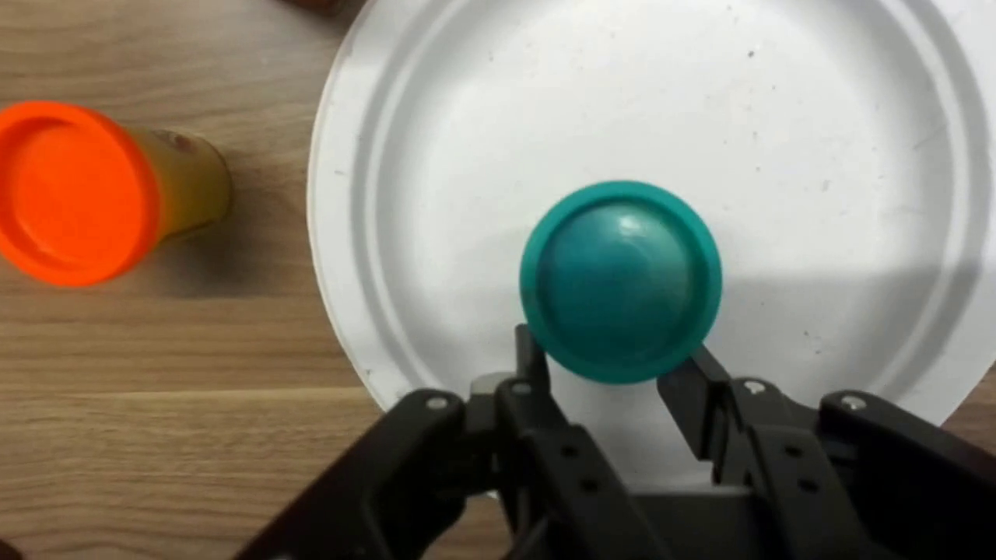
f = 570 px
Quick one: depth of the teal lid at (620, 274) in inches? -> 5.5 in.
Before the grasp: does the teal lid at (620, 274) fit within a 0.9 in grip aperture? -> No.
Could you tell me how far apart the teal lid at (620, 274) and the round white plate at (800, 110) really are in inches? -> 3.5 in.
